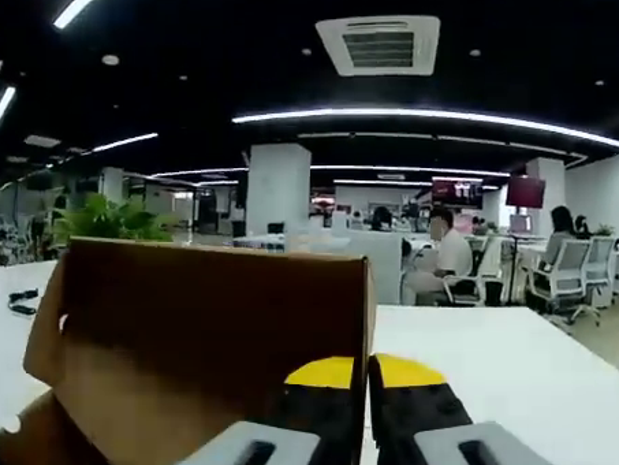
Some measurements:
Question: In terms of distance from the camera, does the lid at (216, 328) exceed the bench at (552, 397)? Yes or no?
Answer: no

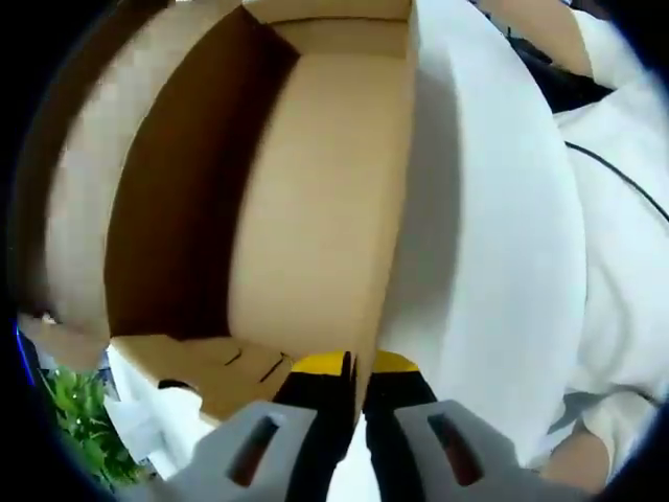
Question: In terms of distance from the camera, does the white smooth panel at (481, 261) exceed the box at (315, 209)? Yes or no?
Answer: no

